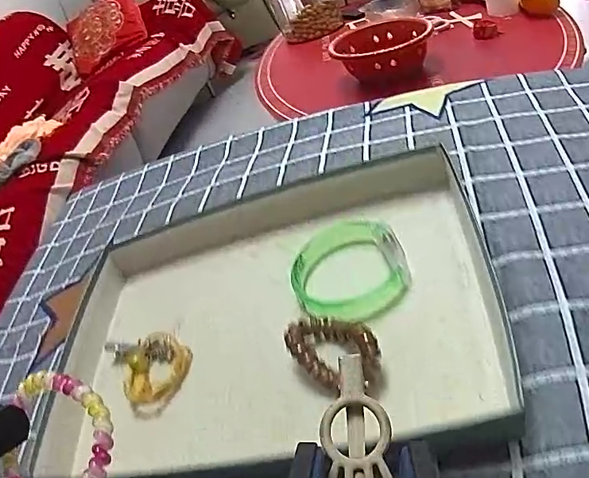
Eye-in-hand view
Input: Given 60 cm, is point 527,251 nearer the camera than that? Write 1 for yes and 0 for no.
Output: 1
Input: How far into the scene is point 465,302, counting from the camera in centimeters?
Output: About 26 cm.
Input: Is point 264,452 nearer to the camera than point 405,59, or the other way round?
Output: Point 264,452.
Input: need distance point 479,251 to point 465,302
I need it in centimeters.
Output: About 3 cm.
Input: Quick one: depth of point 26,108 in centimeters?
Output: About 176 cm.
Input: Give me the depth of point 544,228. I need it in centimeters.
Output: About 28 cm.
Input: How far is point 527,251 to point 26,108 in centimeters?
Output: About 202 cm.
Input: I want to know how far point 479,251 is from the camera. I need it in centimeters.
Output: About 25 cm.
